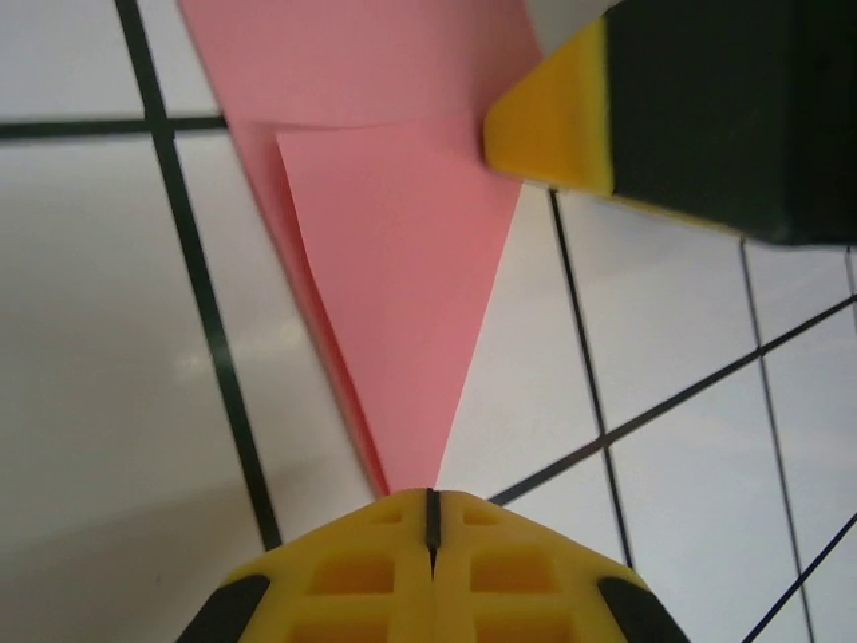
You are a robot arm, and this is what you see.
Q: How far laterally do the gripper fingers have to travel to be aligned with the paper at (301, 70)?
A: Left by 29 mm
Q: camera view, up or down, to get the fingers pointed at the paper at (301, 70)
A: Up
Q: would 140 mm of forward travel leave the gripper short of the paper at (301, 70)
Answer yes or no.
A: No
